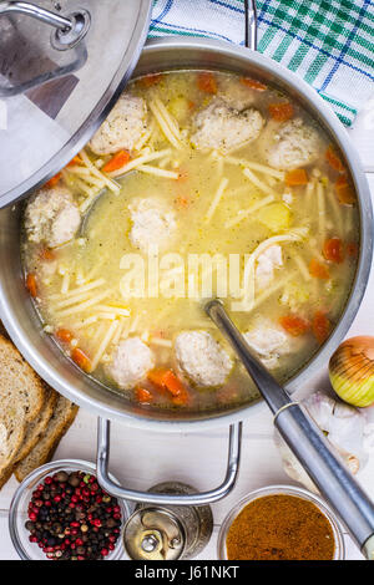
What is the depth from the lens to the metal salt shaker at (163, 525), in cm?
82.1
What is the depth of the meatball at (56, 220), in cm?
80.6
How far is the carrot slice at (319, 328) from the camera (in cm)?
78.1
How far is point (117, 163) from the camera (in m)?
0.804
